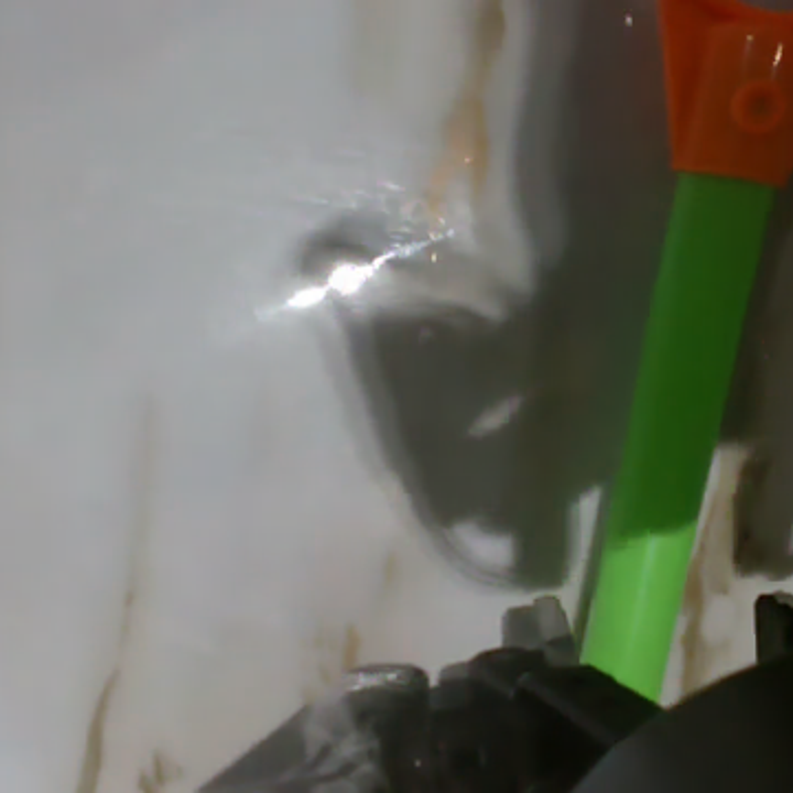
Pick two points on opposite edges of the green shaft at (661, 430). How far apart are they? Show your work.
True span ~ 1.8 cm
Edge pixels: (632, 424), (715, 443)
Apparent span = sqrt((715 - 632)**2 + (443 - 424)**2) = 85 px
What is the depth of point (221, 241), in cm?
21.3
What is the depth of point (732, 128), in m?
0.186
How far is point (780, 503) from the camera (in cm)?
23.9
